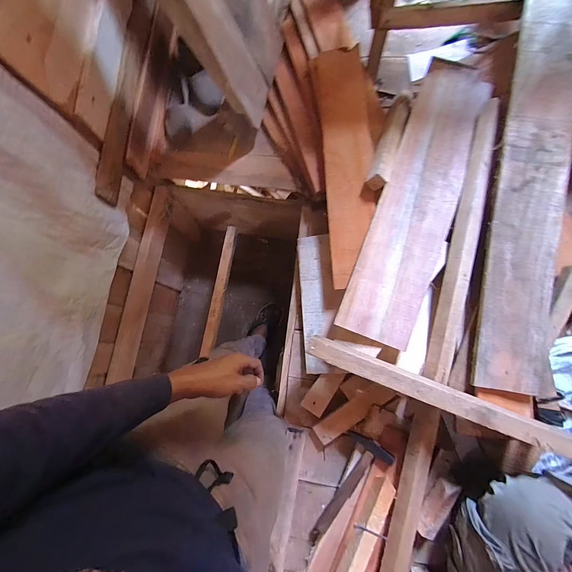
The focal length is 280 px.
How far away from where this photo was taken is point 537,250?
2.022 ft

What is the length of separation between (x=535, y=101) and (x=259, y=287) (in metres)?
1.032

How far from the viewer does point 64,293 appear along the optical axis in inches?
27.05

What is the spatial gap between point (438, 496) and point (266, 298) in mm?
866

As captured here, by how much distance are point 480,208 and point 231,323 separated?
1.035 metres

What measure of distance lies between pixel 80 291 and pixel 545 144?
1.166 metres

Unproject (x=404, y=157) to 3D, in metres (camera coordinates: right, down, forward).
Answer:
(0.304, -0.328, 0.714)

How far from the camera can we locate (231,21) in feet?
2.043

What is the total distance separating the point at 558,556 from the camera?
474 millimetres

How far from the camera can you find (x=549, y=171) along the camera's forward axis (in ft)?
2.019

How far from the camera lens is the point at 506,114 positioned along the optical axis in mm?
636

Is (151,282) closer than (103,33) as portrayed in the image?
No

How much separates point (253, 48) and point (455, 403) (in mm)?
954

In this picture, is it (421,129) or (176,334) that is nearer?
(421,129)

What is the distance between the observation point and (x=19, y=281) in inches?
22.78

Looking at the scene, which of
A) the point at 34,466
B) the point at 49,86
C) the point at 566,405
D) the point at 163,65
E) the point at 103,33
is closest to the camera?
the point at 34,466

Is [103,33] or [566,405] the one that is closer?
[103,33]

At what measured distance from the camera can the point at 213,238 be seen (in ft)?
4.638

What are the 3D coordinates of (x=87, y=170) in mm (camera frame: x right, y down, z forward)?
(-471, -274, 663)

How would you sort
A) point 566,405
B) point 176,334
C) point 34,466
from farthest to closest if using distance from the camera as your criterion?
point 176,334
point 566,405
point 34,466

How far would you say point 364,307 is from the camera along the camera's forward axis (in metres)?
0.676

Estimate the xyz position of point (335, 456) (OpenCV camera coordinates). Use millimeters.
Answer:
(135, 463, 759)

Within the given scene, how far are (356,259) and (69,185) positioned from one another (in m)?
0.685
